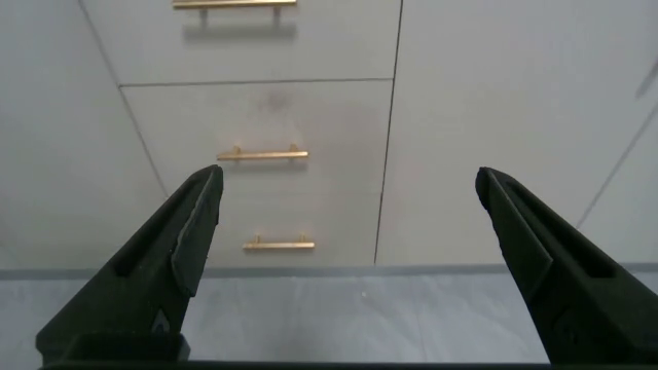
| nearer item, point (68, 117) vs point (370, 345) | point (68, 117) |
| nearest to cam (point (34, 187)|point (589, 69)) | point (589, 69) |
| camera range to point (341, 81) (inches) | 19.5 |
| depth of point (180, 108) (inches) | 20.2 |
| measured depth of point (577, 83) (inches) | 20.1 |
